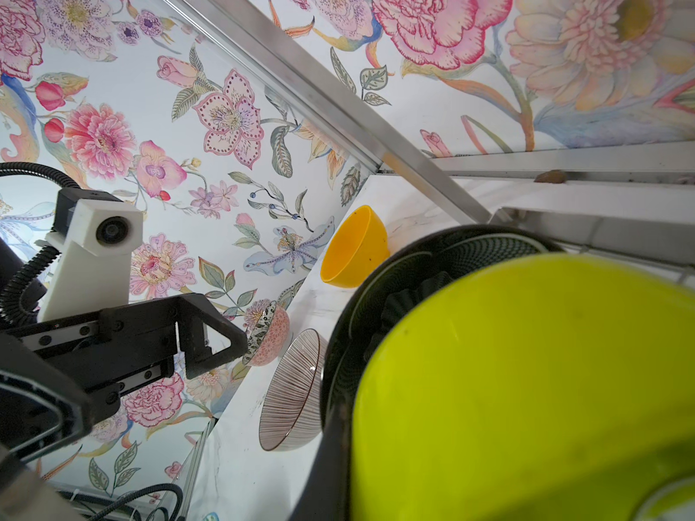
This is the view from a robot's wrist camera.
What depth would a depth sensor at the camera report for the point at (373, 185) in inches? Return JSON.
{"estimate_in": 23.6}
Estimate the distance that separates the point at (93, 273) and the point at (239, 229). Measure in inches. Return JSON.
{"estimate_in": 19.1}
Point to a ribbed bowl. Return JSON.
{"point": [294, 392]}
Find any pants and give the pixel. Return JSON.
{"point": null}
